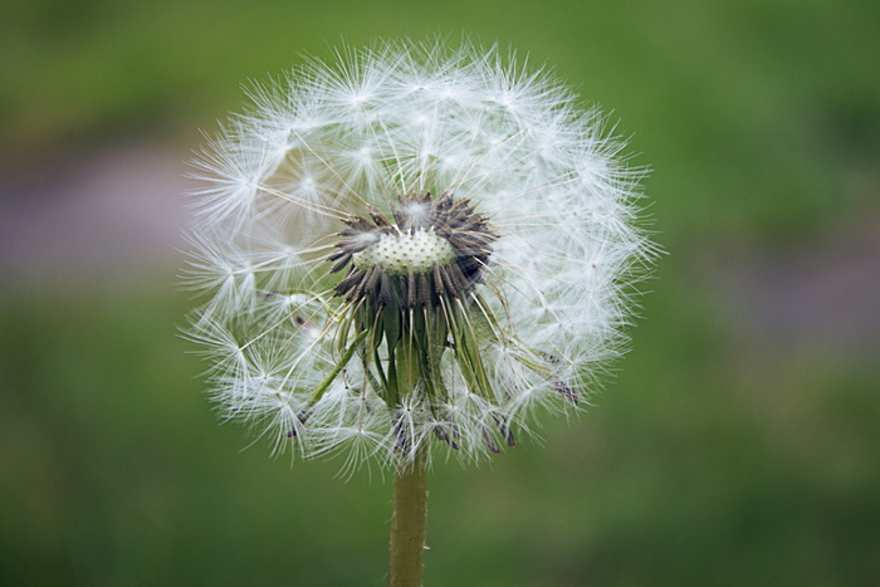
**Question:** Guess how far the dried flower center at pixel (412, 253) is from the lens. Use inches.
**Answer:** 4.6 inches.

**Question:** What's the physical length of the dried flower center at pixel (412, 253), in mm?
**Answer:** 14 millimeters end to end.

